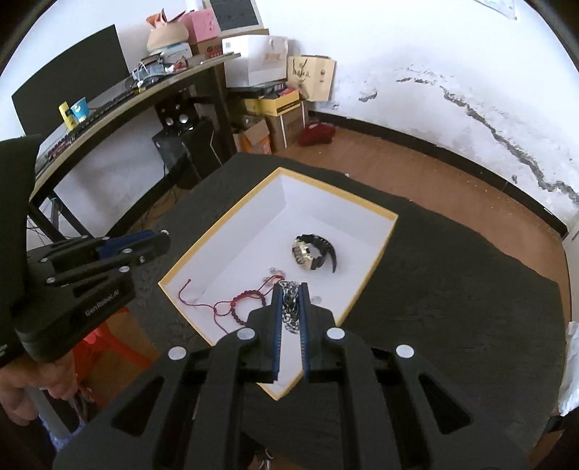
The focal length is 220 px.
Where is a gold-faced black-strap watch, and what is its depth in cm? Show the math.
Position in the image: (304, 258)
Edges: (292, 250), (335, 254)
Span in pixels = √((335 - 292)² + (254 - 250)²) = 43 px
Actual span ≈ 7.8 cm
Distance = focal length × actual span / span in pixels = 220 × 7.8 / 43 = 39.9 cm
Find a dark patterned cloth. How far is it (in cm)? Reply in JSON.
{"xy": [443, 293], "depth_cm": 33.8}
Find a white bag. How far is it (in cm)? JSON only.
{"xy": [262, 62], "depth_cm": 102.1}
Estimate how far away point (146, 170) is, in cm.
113.8
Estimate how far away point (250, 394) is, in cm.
28.1
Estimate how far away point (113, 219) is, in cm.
107.0
